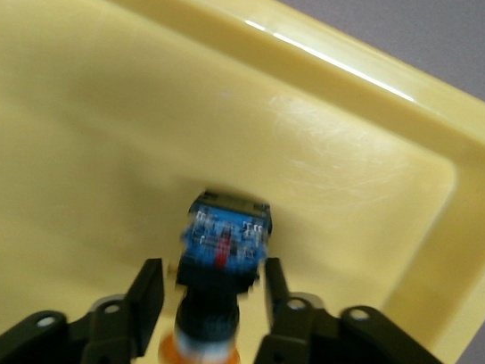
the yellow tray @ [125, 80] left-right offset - 39 millimeters to the left
